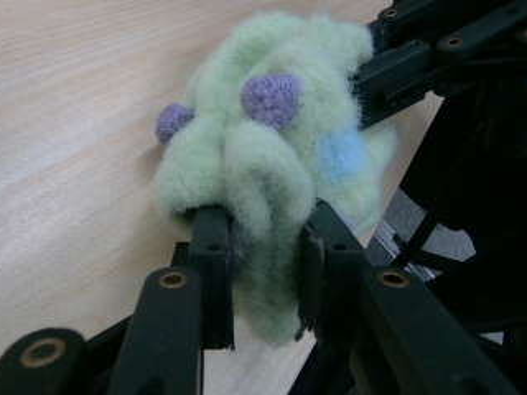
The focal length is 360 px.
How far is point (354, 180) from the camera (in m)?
0.10
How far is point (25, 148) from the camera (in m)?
0.11
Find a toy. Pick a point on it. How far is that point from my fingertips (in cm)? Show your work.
Where the fingertips would meet: at (262, 221), depth ≈ 11.4 cm
Toy: at (270, 165), depth ≈ 8.3 cm
Forward = object depth − fingertip depth = 8.3 − 11.4 = -3.1 cm
Right of the fingertips ≈ -0.1 cm
Down from the fingertips ≈ -1.5 cm
Straight-line distance = √(forward² + right² + down²) = √((-3.1)² + (-0.1)² + (-1.5)²) = 3.4 cm
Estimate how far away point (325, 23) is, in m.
0.11
